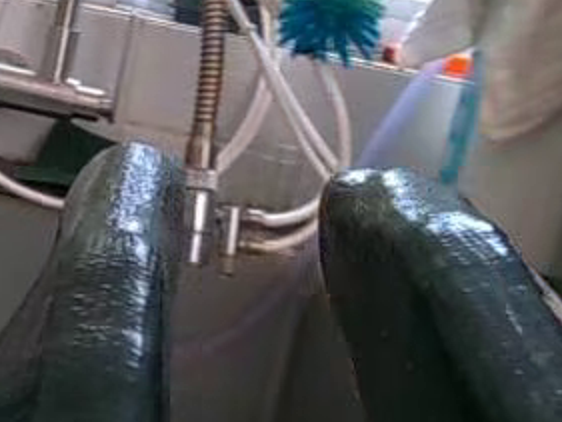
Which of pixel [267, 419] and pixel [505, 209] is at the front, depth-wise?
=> Pixel [505, 209].
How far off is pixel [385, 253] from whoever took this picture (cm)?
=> 8.3 cm.
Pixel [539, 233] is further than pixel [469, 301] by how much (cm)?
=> 42.5 cm.
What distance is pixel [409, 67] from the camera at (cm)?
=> 59.9 cm.
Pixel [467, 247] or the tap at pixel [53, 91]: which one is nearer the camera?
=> Pixel [467, 247].
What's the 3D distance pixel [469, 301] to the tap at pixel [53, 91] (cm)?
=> 50.7 cm.
